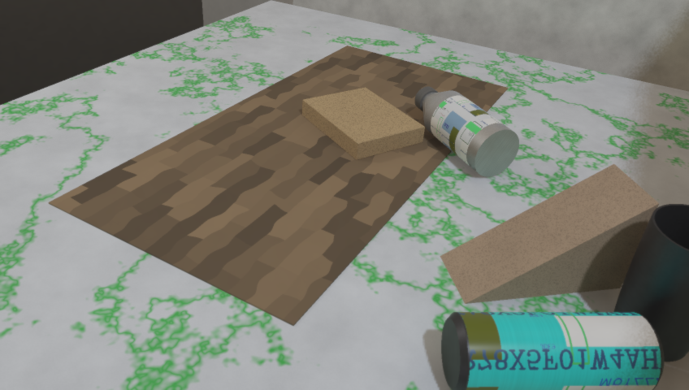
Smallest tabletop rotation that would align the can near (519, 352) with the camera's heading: 84°
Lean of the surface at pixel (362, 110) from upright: 90°
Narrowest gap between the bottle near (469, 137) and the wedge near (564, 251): 114 mm
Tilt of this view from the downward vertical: 56°
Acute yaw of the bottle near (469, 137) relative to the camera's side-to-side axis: 65°
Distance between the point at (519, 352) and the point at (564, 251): 122 mm
